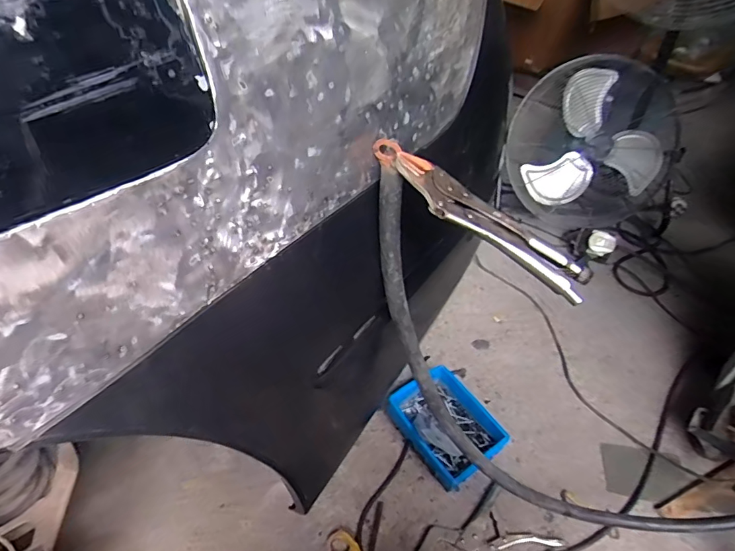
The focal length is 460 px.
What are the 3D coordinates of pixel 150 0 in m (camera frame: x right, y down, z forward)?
(-0.121, -0.154, 0.258)

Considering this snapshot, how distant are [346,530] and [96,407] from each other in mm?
767

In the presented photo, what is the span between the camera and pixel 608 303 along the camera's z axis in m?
1.432

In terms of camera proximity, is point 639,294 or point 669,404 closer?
point 669,404

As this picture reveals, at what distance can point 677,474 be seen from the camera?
3.290 ft

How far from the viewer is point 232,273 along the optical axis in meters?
0.344

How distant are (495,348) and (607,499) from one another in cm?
44.1

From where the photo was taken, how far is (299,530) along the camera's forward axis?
2.975ft

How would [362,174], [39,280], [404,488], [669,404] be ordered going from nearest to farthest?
[39,280]
[362,174]
[404,488]
[669,404]

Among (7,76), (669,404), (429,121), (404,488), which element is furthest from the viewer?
(669,404)

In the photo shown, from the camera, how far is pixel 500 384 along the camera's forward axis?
119.6 cm

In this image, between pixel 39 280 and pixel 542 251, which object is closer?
pixel 39 280

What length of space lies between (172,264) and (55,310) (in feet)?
0.231

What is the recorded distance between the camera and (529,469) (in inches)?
40.30

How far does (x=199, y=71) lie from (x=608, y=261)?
1.621 meters

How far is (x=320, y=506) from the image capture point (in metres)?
0.956

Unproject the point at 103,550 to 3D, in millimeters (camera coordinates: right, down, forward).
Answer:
(-503, 525, 880)

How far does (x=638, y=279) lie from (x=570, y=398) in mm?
595

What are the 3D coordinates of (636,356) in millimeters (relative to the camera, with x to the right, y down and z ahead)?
(737, 222, 1267)

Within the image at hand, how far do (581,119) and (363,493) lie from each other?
4.508ft

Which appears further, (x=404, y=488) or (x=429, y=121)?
(x=404, y=488)

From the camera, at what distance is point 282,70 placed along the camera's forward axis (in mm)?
330

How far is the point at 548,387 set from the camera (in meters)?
1.207
